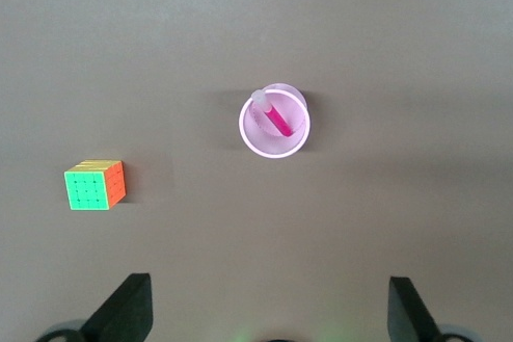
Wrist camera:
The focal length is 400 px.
planar TCP move to the pink marker at column 259, row 97 - 1.4 in to the left and 3.8 in up.
end effector tip to the pink cup at column 262, row 136 distance - 16.8 in.
the pink marker at column 259, row 97 along-axis offset from the fingertips - 13.4 in.
